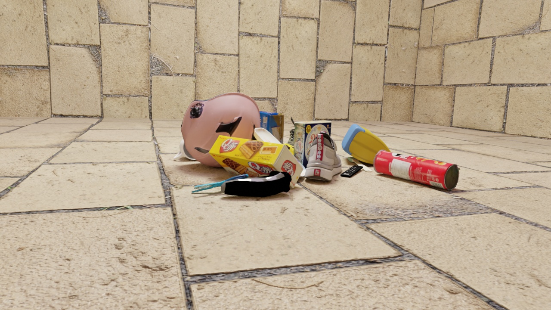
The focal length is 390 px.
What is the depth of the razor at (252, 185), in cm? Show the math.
Edges: (222, 192), (291, 178)
Actual span across the view: about 15.7 cm
Span in pixels = sqrt((291 - 222)^2 + (192 - 178)^2) = 70 px
Depth = focal length * actual span / span in pixels = 390 * 15.7 / 70 = 87.5 cm
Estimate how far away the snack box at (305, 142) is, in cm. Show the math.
Edges: (305, 120), (305, 166)
Actual span across the view: about 14.6 cm
Span in pixels = 166 - 120 = 46 px
Depth = focal length * actual span / span in pixels = 390 * 14.6 / 46 = 123.8 cm
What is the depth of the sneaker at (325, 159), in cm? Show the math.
Edges: (323, 131), (323, 180)
Actual span across the view: about 14.3 cm
Span in pixels = 180 - 131 = 49 px
Depth = focal length * actual span / span in pixels = 390 * 14.3 / 49 = 113.8 cm
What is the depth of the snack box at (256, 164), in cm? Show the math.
Edges: (211, 148), (304, 170)
Actual span across the view: about 24.5 cm
Span in pixels = sqrt((304 - 211)^2 + (170 - 148)^2) = 96 px
Depth = focal length * actual span / span in pixels = 390 * 24.5 / 96 = 99.5 cm
